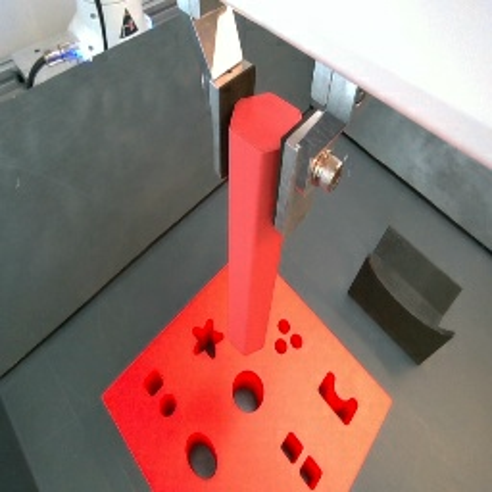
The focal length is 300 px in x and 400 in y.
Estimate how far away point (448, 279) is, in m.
0.43
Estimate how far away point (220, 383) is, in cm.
33.3
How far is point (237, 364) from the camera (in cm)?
34.3
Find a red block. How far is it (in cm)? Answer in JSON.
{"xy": [258, 125], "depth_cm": 13.1}
